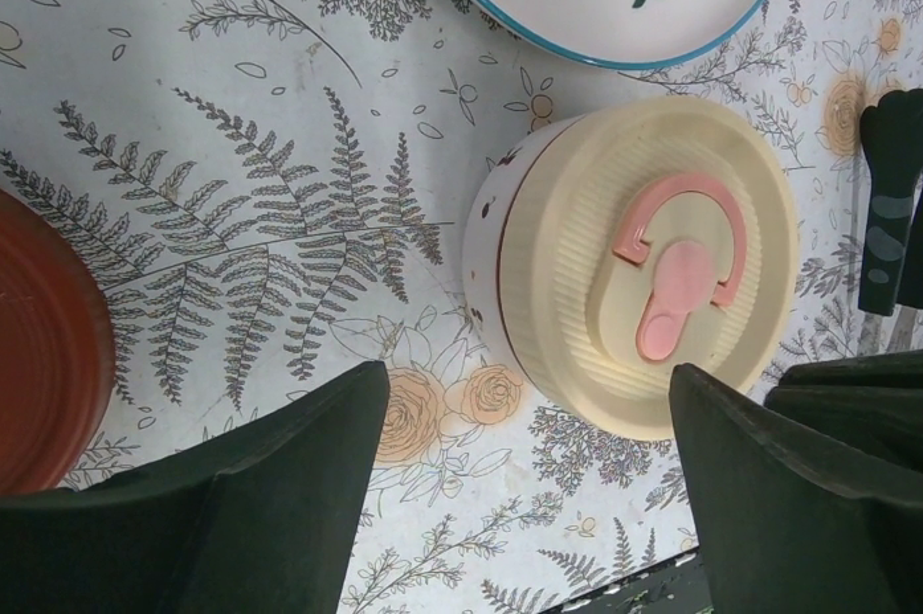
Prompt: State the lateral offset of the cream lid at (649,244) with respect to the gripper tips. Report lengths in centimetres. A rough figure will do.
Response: 4cm right

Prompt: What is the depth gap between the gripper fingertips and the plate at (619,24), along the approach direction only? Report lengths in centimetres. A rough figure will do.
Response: 15cm

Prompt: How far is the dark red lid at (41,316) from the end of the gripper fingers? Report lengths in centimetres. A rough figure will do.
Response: 13cm

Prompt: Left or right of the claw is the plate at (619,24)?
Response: Right

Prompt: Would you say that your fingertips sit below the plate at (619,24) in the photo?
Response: Yes

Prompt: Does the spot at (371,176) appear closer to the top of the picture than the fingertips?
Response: Yes

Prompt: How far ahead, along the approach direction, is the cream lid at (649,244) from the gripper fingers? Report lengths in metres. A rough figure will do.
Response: 0.05m

